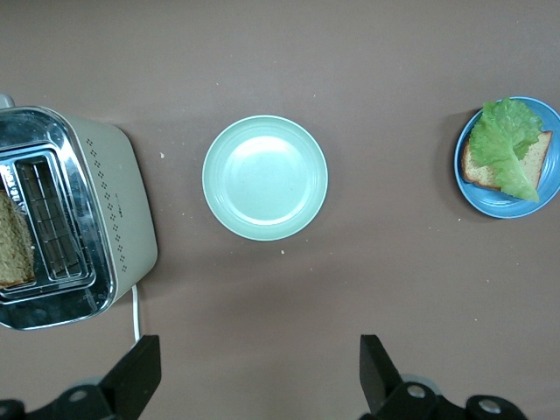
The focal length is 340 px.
(1) Is a left pan the correct fix for the toaster being off-centre?
Solution: yes
(2) Where would the toaster land, bottom or top, once the image is given a quarter-turn clockwise?
Solution: top
